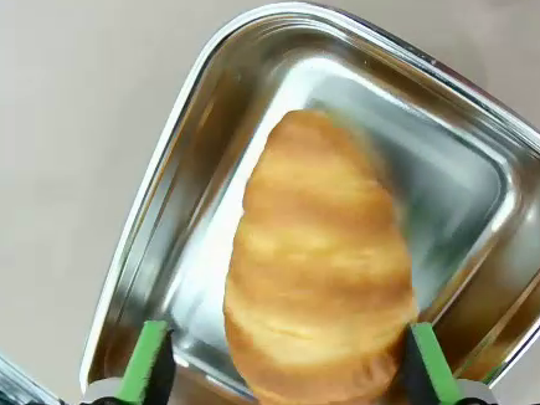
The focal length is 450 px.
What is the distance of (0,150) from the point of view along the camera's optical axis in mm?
208

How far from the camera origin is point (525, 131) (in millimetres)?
100

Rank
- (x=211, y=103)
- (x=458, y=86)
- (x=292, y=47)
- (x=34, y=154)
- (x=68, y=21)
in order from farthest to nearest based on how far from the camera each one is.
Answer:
(x=34, y=154), (x=68, y=21), (x=292, y=47), (x=211, y=103), (x=458, y=86)

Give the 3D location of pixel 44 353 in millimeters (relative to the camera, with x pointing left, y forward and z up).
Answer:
(147, 254, -97)

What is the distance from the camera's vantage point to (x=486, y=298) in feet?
0.503

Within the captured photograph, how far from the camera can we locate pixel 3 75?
19.3 cm

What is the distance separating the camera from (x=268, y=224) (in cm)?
14.0

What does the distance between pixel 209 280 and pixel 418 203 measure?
0.316 ft

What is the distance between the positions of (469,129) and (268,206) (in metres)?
0.078

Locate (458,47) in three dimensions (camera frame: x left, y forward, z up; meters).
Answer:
(-0.068, 0.146, 0.056)

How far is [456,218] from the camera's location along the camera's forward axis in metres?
0.165

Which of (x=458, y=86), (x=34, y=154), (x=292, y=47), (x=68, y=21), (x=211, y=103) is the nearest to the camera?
(x=458, y=86)

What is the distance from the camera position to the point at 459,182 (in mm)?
160

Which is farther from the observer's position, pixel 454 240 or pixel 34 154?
pixel 34 154

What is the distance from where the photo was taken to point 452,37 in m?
0.146

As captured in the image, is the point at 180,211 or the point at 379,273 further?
the point at 180,211

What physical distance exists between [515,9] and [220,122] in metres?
0.115

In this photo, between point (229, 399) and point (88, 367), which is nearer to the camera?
point (88, 367)

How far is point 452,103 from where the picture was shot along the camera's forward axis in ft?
0.476

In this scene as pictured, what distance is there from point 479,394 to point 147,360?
0.286 ft

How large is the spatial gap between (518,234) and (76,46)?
199mm

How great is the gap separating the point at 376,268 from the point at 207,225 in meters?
0.079

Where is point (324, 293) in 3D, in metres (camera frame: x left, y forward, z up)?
(-0.017, 0.135, -0.028)
